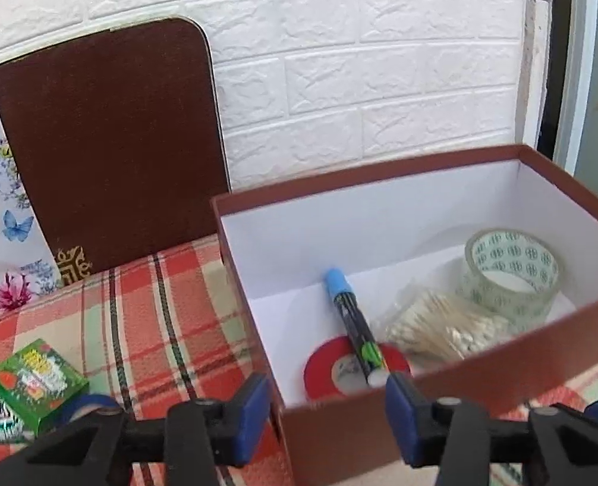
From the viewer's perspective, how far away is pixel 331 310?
36.7 centimetres

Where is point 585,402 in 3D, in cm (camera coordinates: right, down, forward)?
(21.3, 11.6, 26.4)

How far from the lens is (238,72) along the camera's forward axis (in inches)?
17.55

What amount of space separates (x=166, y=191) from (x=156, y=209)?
0.022 metres

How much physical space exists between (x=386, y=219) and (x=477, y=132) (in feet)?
1.169

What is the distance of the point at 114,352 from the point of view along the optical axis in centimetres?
34.7

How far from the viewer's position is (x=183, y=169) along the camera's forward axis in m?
0.445

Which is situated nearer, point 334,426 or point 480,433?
point 480,433

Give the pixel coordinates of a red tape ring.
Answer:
[338, 369]

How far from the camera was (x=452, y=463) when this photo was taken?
68 millimetres

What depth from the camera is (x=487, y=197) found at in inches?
15.36

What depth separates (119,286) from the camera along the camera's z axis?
0.413m

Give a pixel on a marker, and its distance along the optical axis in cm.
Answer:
[355, 331], 30.7 cm

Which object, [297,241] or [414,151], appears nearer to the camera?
[297,241]

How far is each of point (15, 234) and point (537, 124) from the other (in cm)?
76.1

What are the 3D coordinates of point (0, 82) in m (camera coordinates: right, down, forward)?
(-0.276, -0.154, 0.323)

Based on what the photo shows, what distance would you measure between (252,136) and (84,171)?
18.9 centimetres

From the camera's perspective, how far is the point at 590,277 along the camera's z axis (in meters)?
0.310

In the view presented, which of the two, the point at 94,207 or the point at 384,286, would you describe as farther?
the point at 94,207

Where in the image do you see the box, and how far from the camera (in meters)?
[459, 381], 0.200 meters
